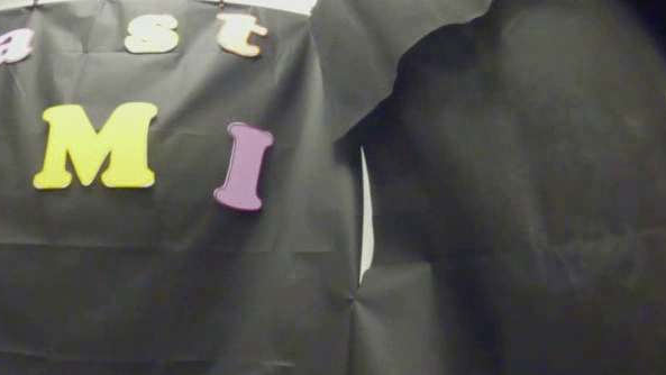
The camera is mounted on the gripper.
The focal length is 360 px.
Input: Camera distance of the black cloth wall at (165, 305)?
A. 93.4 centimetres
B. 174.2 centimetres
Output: A.
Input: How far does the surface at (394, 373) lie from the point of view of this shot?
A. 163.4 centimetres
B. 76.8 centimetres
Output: B.
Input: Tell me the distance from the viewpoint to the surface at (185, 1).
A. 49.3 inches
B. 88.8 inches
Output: A.
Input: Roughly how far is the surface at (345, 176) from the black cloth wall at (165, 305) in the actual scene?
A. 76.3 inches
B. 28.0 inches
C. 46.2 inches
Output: B.
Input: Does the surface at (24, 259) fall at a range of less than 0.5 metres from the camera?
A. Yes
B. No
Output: B.
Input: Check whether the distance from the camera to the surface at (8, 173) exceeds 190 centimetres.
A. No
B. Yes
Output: A.
